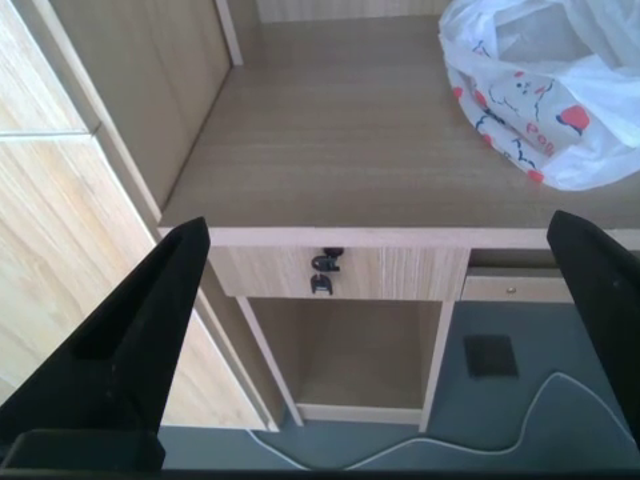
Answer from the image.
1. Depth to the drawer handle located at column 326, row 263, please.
468 mm
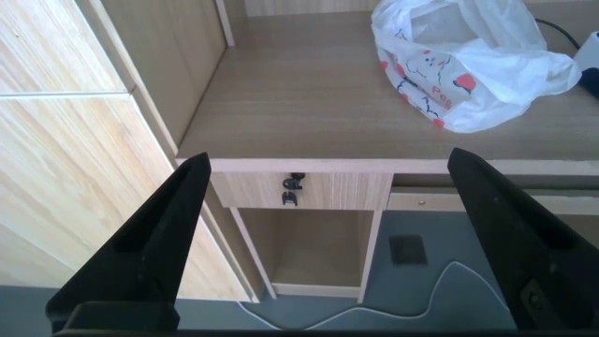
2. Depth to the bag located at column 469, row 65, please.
387 mm
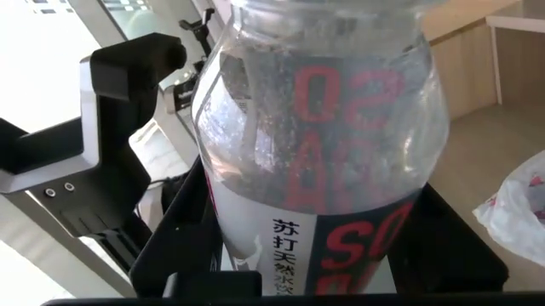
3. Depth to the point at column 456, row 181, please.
672 mm
